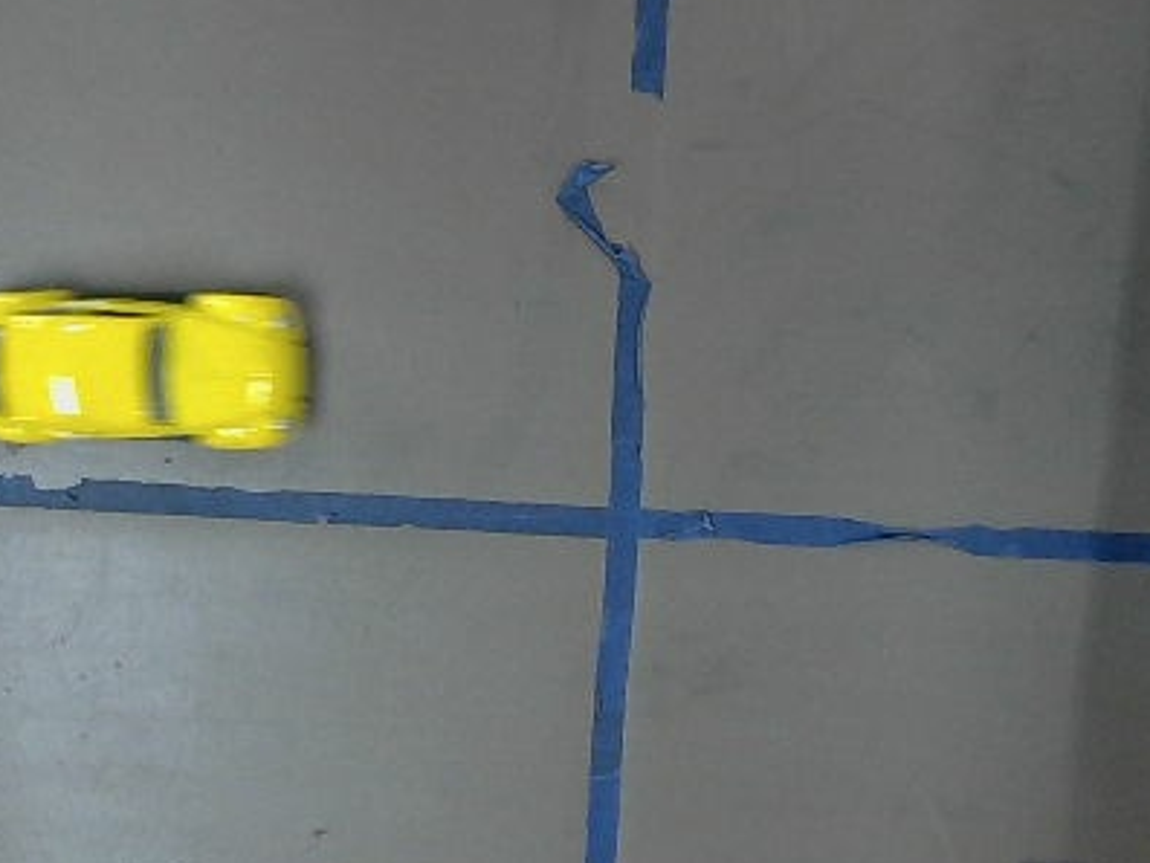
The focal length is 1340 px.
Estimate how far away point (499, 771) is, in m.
0.442
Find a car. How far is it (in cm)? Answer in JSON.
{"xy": [47, 366], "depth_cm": 40.7}
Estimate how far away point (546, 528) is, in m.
0.432
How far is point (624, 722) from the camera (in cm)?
43.9
